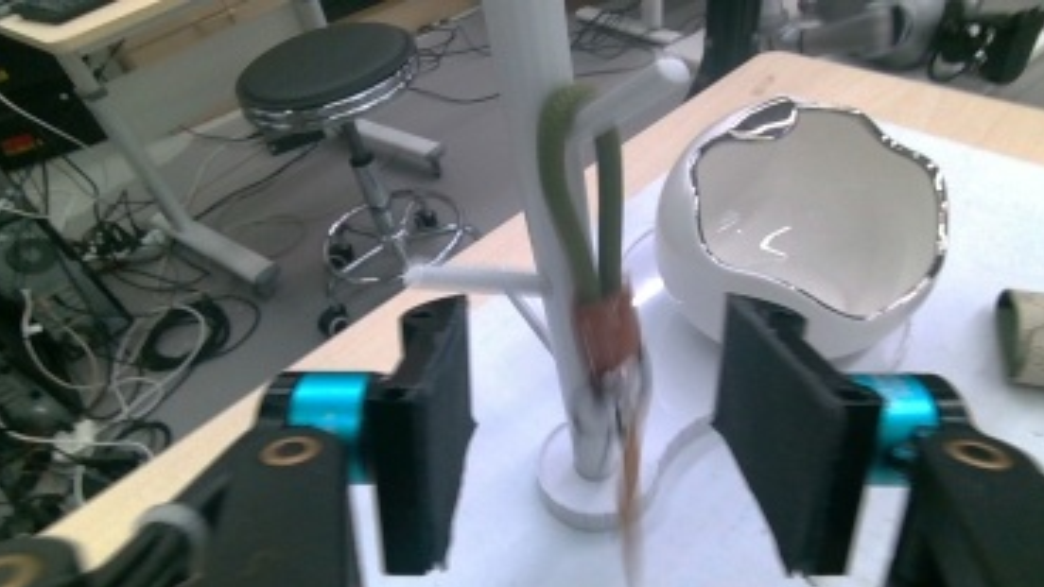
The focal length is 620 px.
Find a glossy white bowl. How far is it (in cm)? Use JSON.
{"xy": [804, 205], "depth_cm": 31.1}
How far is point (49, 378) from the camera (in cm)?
121.7
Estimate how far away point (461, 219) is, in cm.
154.0
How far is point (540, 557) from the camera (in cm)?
28.0
